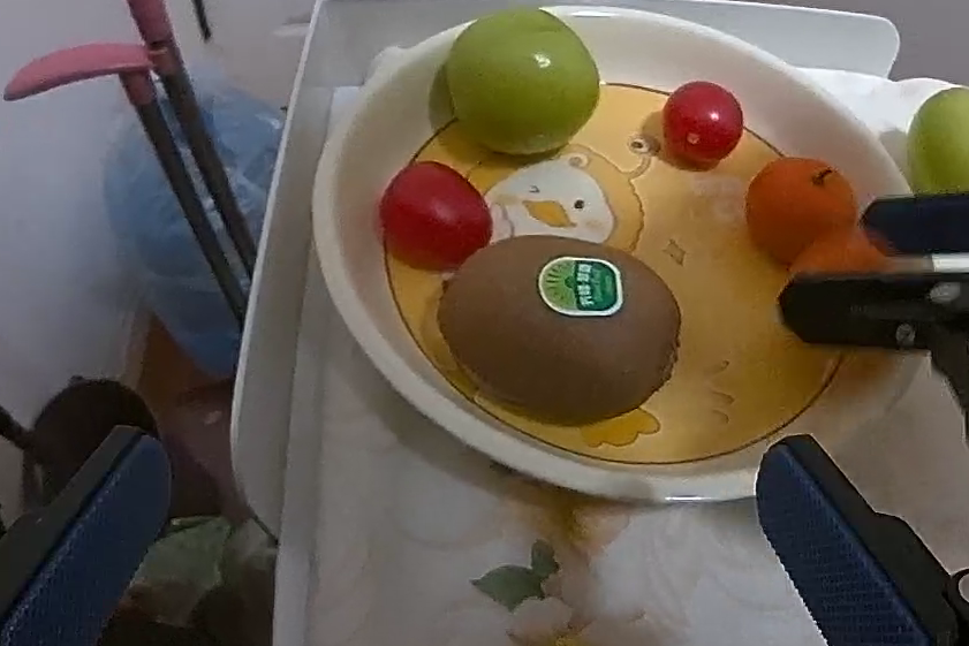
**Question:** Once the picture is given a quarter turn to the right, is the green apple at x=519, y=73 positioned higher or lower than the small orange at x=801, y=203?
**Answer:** Higher.

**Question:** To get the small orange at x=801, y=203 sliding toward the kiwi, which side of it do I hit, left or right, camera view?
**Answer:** Right.

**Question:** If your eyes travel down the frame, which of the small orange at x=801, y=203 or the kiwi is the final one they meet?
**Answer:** The kiwi.

